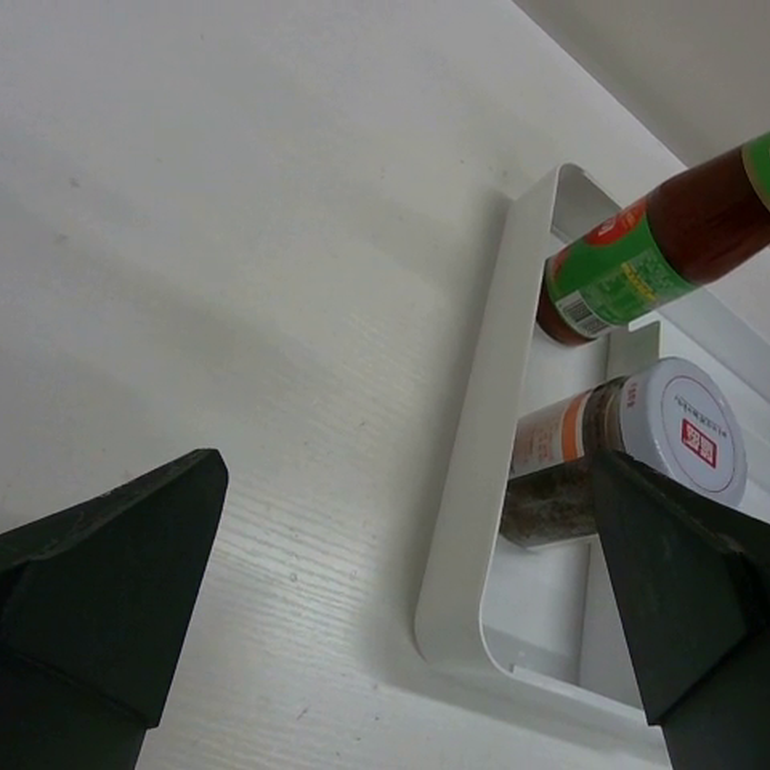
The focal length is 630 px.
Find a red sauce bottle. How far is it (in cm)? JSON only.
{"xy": [687, 233], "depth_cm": 27.4}
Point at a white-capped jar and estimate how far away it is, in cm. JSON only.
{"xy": [666, 416], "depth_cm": 22.0}
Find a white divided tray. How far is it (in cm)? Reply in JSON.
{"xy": [523, 624], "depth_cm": 27.6}
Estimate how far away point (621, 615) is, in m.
0.129
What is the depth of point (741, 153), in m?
0.258
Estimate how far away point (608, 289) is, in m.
0.308
